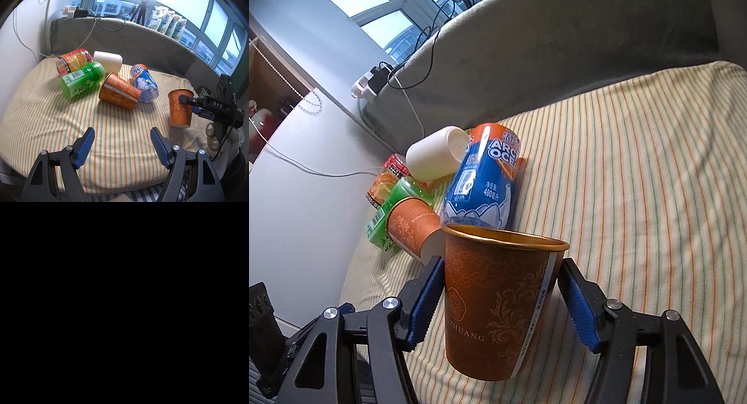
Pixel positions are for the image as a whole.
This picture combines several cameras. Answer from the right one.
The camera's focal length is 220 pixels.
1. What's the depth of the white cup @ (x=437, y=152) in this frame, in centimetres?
30.1
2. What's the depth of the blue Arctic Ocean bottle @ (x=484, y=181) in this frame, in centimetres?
19.7
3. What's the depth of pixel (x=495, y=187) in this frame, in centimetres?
19.8
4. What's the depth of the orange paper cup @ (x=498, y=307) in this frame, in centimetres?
8.6
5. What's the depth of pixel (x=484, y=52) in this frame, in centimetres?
30.5
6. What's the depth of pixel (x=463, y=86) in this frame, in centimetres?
37.0
